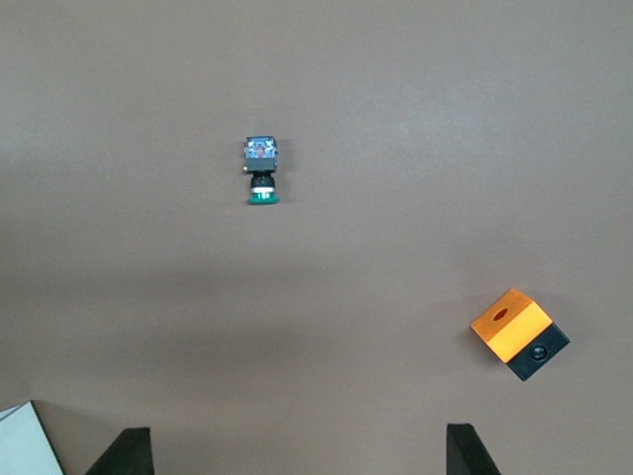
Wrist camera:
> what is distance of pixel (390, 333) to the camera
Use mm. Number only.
639
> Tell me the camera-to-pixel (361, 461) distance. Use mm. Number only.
662
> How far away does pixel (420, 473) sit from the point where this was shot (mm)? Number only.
660
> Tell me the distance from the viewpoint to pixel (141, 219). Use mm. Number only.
639
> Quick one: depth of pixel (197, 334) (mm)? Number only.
652
